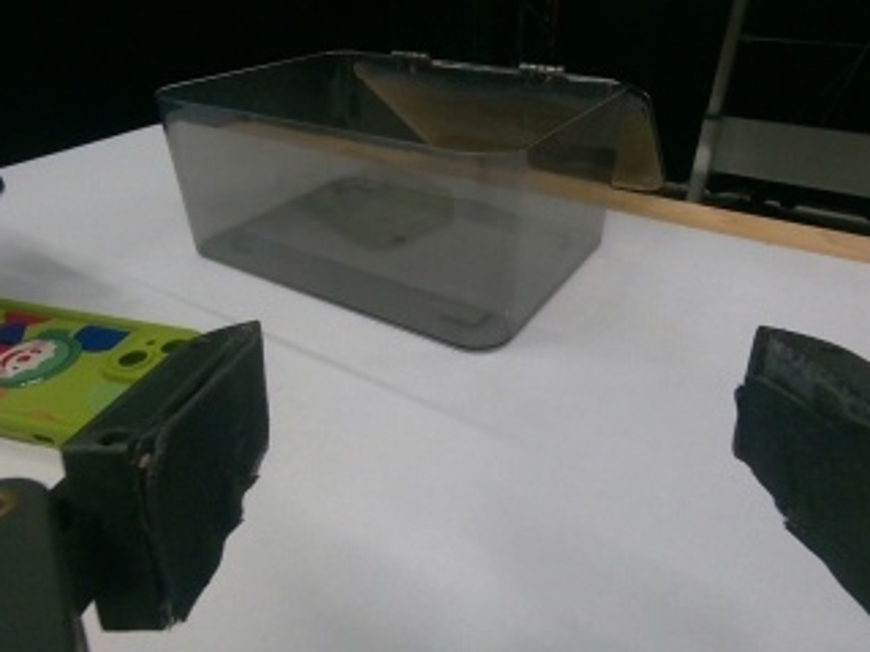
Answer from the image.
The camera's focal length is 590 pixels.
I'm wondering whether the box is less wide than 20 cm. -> No.
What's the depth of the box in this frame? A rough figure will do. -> 26 cm.
